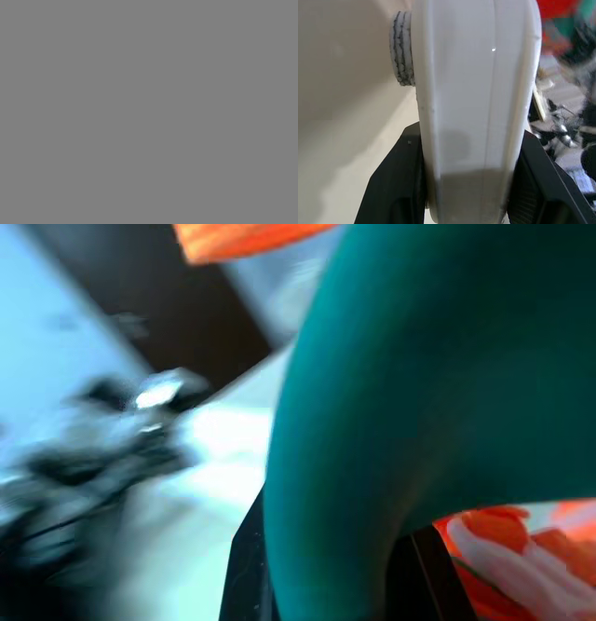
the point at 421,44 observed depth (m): 0.057
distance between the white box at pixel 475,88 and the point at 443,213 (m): 0.043
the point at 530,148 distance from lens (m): 0.068
